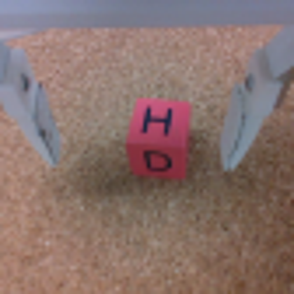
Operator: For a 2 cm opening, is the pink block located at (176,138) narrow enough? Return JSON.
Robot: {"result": false}
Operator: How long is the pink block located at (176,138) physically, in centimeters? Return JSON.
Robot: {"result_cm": 4.7}
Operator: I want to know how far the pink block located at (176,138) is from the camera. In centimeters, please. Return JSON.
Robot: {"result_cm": 20.5}
